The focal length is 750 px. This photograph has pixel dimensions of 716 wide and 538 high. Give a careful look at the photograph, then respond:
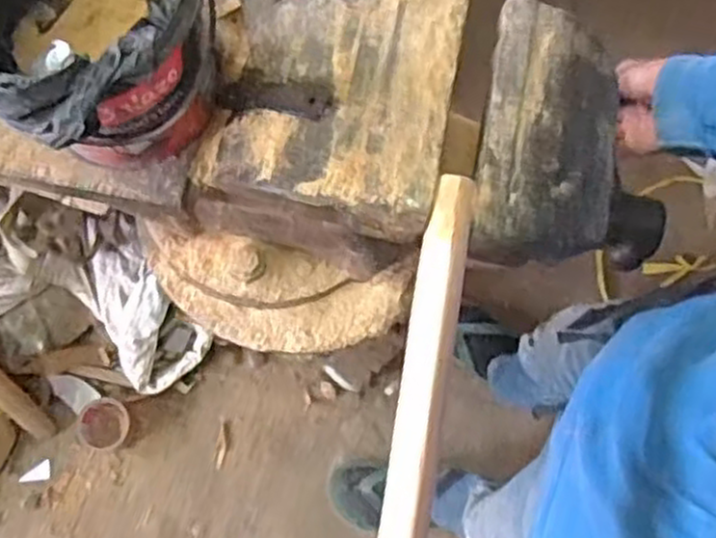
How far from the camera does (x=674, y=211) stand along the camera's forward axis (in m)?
1.431

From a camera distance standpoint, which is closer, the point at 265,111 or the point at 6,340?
the point at 265,111

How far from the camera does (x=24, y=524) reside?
1222mm

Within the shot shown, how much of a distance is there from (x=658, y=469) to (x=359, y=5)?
0.997 feet

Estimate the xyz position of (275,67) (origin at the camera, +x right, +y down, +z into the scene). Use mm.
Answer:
(-50, -120, 439)

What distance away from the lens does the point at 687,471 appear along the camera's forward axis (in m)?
0.402

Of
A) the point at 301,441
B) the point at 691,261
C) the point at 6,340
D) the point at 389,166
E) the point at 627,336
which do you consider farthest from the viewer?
the point at 691,261

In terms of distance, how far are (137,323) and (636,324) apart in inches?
30.80

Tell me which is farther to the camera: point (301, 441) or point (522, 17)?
point (301, 441)

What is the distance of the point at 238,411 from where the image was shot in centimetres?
127.8

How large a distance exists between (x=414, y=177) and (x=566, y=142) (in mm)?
91

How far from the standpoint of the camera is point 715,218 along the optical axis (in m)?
1.410

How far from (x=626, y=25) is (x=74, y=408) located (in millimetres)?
1406

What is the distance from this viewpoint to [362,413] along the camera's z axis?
1.299 meters

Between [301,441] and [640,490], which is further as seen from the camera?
[301,441]

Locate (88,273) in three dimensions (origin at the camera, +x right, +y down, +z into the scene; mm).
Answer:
(-410, 5, 1123)

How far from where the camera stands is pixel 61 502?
1.232 meters

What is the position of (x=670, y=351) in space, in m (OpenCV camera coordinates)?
(0.192, 0.050, 0.479)

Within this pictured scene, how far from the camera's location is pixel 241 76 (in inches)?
18.10

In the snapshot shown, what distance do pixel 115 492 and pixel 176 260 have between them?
0.805 m

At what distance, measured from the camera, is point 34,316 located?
113.0cm

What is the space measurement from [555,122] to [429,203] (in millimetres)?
87

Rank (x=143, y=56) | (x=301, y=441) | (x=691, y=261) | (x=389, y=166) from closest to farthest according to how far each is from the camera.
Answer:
(x=143, y=56), (x=389, y=166), (x=301, y=441), (x=691, y=261)
